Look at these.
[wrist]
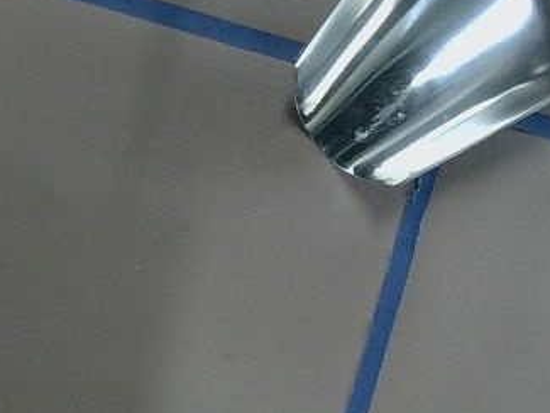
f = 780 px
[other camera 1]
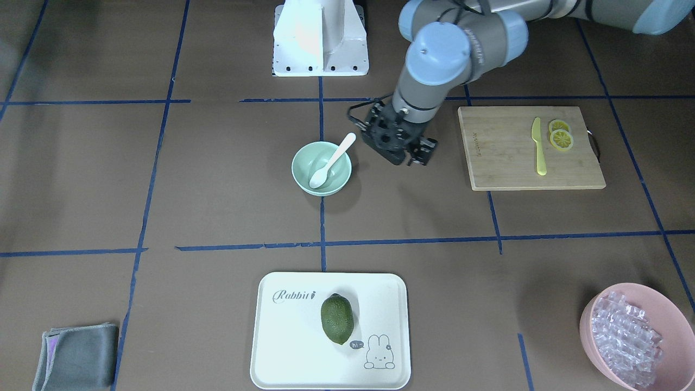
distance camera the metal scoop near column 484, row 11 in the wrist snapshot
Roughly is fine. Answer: Approx. 323 millimetres
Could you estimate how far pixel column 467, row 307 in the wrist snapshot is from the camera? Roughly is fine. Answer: Approx. 350 millimetres
